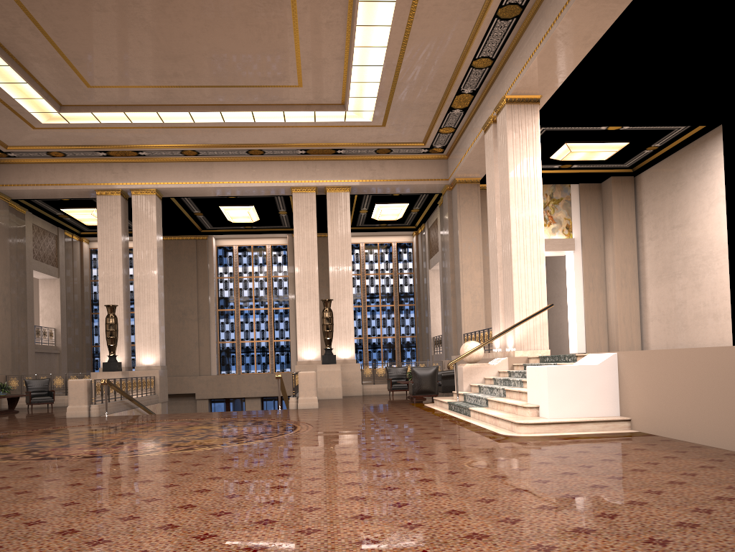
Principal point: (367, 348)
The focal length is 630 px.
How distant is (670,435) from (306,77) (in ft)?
36.9

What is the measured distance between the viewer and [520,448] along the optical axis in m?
6.45

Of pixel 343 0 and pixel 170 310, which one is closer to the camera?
pixel 343 0

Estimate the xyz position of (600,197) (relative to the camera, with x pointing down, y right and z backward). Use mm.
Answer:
(-4741, 7303, -19829)

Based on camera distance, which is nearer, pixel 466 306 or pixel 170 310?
pixel 466 306

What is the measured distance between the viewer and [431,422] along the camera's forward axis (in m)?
9.67

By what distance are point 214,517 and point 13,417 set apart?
481 inches

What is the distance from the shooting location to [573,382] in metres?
8.02

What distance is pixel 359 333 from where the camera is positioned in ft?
87.2

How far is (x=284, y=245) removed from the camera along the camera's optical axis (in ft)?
86.8

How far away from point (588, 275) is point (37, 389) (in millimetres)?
16507

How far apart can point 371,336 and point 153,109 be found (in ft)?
44.0

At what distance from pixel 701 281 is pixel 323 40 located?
35.9ft

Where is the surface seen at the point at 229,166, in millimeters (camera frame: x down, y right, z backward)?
(-5436, -4126, -18883)

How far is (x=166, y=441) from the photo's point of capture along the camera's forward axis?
27.2 ft

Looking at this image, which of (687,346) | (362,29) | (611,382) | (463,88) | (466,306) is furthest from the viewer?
(466,306)

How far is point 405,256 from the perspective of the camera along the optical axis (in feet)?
87.9

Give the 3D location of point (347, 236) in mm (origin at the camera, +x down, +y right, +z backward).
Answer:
(-3399, -622, -19239)

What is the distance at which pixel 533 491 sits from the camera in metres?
4.36

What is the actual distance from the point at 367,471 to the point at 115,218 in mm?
16096

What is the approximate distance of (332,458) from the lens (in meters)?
6.19

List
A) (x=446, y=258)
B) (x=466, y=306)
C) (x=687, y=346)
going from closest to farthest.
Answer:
1. (x=687, y=346)
2. (x=466, y=306)
3. (x=446, y=258)

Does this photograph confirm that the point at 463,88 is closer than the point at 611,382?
No
